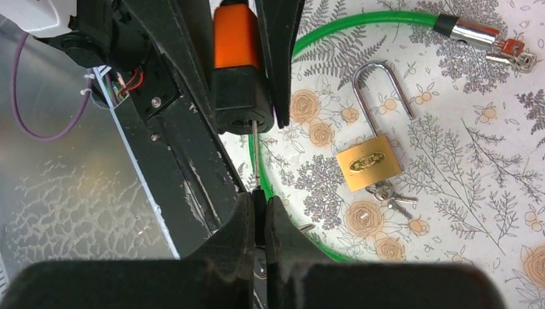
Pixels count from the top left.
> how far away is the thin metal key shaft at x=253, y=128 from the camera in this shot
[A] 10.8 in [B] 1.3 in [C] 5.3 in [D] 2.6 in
C
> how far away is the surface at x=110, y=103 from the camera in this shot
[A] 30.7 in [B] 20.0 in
B
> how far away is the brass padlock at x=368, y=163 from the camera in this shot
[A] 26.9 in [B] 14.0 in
B
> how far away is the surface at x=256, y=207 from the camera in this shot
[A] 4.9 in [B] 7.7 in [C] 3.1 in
A
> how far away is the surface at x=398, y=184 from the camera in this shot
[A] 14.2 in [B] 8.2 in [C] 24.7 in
A
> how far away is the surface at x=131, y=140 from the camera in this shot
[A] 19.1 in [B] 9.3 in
A
